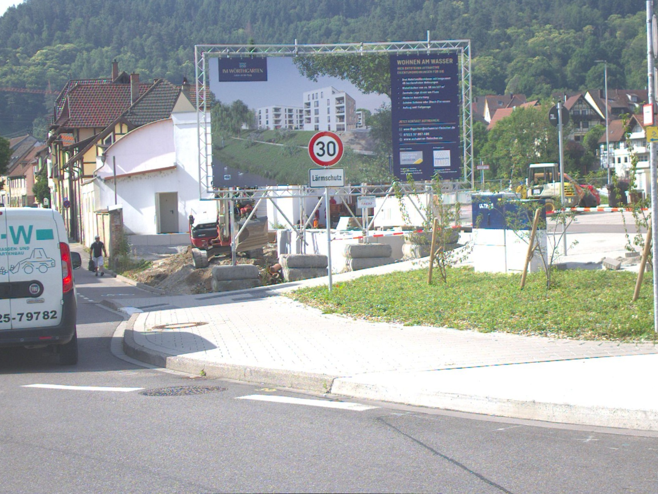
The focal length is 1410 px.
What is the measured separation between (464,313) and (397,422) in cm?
600

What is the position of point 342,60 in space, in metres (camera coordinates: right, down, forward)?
(0.31, -4.38, 33.29)

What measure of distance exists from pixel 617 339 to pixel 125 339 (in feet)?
24.6

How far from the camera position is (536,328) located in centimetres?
1456

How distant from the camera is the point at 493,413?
1062 centimetres

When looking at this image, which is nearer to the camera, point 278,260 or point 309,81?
point 309,81

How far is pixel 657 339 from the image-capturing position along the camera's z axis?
44.5 ft

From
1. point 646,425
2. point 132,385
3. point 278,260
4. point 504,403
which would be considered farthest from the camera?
point 278,260

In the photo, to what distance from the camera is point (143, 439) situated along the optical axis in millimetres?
9799

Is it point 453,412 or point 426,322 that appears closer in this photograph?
point 453,412

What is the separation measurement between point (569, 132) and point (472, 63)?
8.92 meters

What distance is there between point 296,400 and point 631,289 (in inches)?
284

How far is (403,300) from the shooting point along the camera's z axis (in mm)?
18779

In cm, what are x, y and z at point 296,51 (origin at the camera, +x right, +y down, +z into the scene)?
(-77, -457, 3309)

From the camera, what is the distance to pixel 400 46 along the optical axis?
33499 mm

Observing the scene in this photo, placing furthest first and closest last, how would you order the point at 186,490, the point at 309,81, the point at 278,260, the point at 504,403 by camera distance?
the point at 278,260 → the point at 309,81 → the point at 504,403 → the point at 186,490

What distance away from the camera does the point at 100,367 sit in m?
15.6

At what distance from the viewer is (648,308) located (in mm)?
15566

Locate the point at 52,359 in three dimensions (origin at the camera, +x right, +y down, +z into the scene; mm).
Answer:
(-3288, 1327, 16714)

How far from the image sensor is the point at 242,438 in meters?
9.82

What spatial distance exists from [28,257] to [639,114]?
23.0 feet

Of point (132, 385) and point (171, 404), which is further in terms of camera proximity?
point (132, 385)

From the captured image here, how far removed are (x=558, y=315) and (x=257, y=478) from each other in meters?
7.61
